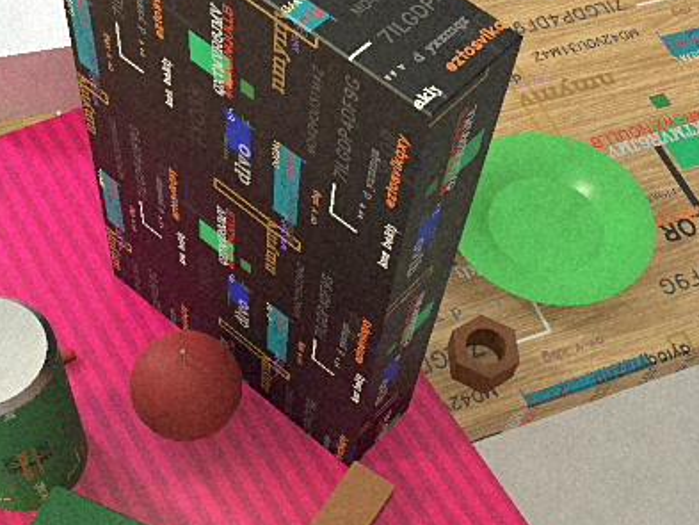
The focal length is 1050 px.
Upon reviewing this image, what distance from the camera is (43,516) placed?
53.0 cm

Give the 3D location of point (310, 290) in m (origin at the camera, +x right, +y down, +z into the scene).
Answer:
(-0.018, 0.013, 0.490)

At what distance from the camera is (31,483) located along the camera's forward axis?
0.533m

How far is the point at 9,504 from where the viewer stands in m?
0.551

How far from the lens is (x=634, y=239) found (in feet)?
2.277

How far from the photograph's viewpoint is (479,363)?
620 millimetres

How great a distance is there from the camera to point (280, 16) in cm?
37.6

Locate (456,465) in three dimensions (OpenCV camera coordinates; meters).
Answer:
(0.062, 0.118, 0.602)

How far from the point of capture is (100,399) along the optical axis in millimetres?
606

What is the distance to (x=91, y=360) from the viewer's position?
620 millimetres

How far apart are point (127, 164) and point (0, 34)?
27.5cm
